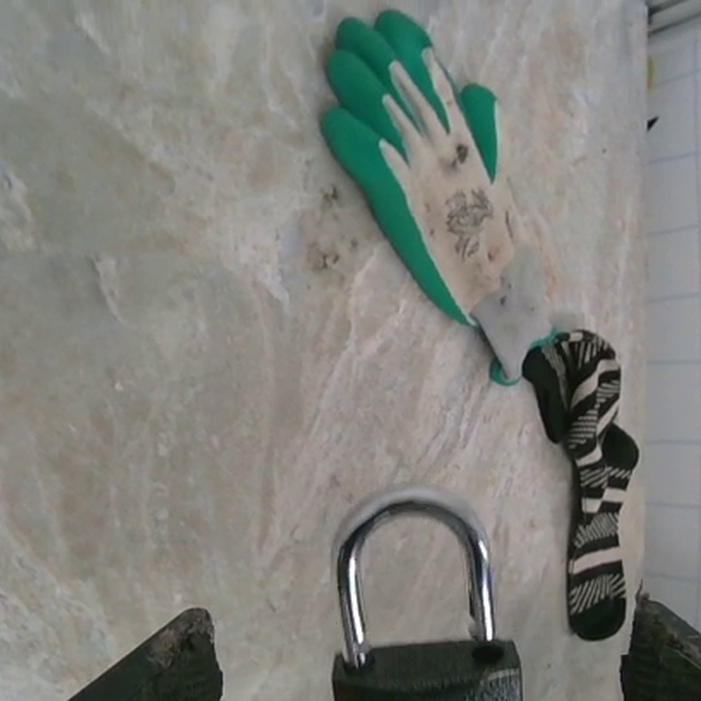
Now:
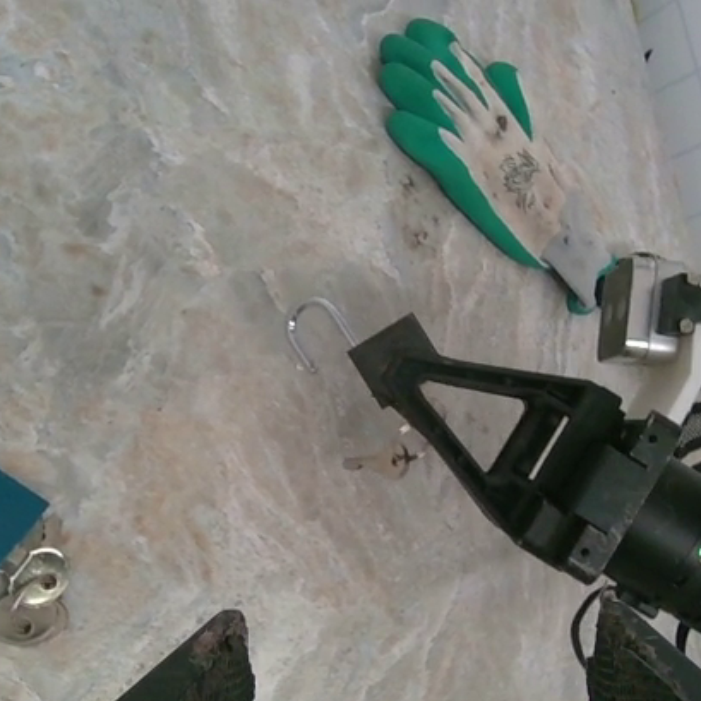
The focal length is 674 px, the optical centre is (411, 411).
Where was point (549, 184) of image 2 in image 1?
[500, 234]
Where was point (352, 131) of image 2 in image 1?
[274, 116]
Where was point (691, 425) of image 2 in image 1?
[595, 525]
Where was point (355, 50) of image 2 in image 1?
[307, 24]
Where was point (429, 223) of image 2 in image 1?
[345, 246]
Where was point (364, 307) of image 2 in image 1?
[230, 328]
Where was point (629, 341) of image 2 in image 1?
moved
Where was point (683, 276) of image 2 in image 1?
moved
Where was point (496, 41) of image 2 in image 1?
[484, 62]
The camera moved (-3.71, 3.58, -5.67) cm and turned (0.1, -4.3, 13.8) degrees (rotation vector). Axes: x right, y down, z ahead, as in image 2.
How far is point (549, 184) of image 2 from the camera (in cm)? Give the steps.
Match in image 1: (500, 234)
Lens distortion: small
With the camera's turn undone = (500, 234) rotated by (-0.1, 4.3, -13.8) degrees = (506, 211)
Disparity in x = 506 - 549 = -43 px
Pixels from centre = 506 - 411 = 95 px
Depth = (focal length * move right - pixels from centre * move ahead) / disparity = (674 * (-3.71) - 95 * (-5.67)) / (-43) = (-2500.54 - (-538.65)) / (-43) = -1961.89 / (-43) = 45.6 cm
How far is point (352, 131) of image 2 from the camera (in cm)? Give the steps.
Match in image 1: (274, 116)
Lens distortion: small
With the camera's turn undone = (274, 116) rotated by (-0.1, 4.3, -13.8) degrees = (261, 157)
Disparity in x = 261 - 352 = -91 px
Pixels from centre = 261 - 411 = -150 px
Depth = (focal length * move right - pixels from centre * move ahead) / disparity = (674 * (-3.71) - (-150) * (-5.67)) / (-91) = (-2500.54 - 850.5) / (-91) = -3351.04 / (-91) = 36.8 cm
